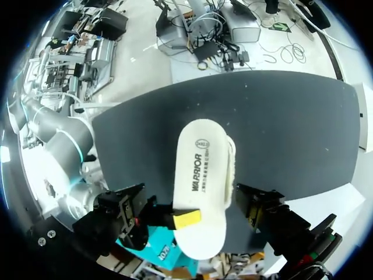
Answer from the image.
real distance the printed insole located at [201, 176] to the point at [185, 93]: 0.218 metres
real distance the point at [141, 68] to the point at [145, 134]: 1.156 metres
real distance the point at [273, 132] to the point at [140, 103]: 0.379 metres
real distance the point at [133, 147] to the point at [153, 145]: 0.094 metres
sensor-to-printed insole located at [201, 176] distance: 0.155 metres
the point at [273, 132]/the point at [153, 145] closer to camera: the point at [273, 132]
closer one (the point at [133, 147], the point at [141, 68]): the point at [133, 147]
